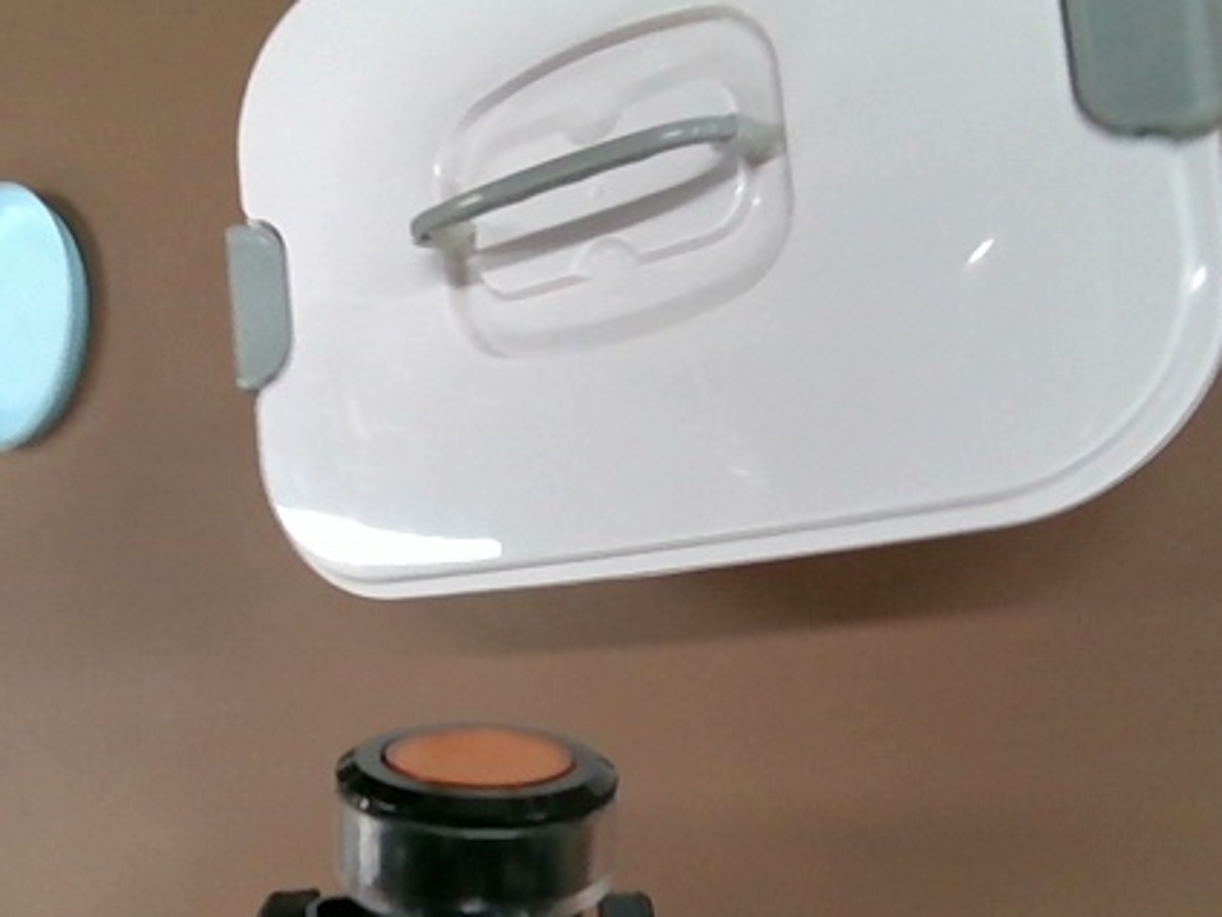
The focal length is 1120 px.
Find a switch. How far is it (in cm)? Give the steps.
Location: (474, 840)
Opposite edges: (341, 830), (600, 830)
Apparent span = 600 - 341 = 259 px
Real span ~ 3.2 cm
Distance = focal length * real span / apparent span = 1120 * 3.2 / 259 = 13.8 cm
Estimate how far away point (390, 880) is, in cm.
13.1
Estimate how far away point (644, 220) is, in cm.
34.4
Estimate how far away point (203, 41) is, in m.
0.683
